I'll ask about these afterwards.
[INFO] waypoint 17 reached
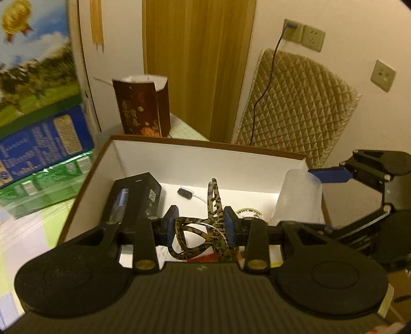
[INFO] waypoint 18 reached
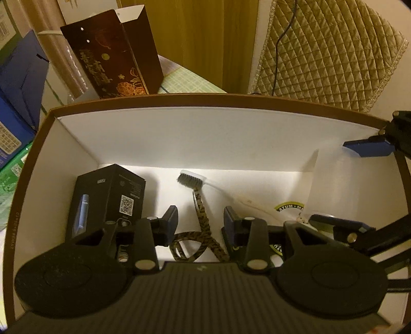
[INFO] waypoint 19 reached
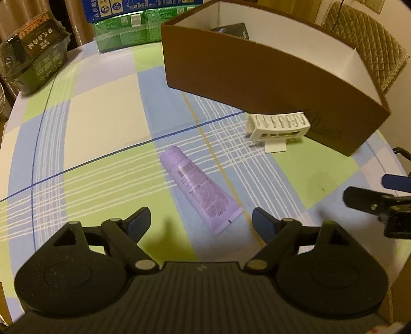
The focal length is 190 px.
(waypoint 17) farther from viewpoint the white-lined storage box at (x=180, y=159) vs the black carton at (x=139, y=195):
white-lined storage box
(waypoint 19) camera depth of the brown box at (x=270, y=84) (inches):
9.0
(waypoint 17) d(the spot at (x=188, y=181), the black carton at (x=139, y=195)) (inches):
4.5
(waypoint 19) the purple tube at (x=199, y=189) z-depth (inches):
8.2
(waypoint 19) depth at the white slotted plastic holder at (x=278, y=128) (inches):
8.9
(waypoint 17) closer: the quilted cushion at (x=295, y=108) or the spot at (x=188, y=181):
spot at (x=188, y=181)
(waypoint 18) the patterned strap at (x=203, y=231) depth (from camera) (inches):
7.4
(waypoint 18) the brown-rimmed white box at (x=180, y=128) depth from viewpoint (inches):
6.5
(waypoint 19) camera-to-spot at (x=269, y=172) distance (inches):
9.5
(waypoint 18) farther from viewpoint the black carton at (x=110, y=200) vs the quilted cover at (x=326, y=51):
quilted cover
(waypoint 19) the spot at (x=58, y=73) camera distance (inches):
13.9
